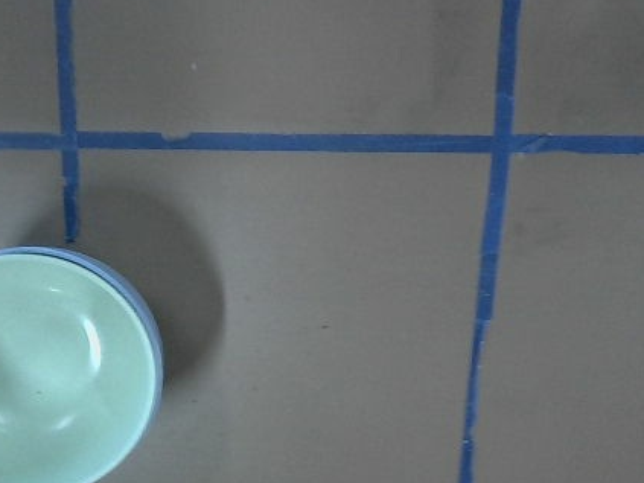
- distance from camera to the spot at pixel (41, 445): 40.5cm
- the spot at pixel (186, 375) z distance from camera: 43.6cm
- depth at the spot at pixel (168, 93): 40.1cm
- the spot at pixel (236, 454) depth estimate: 44.5cm
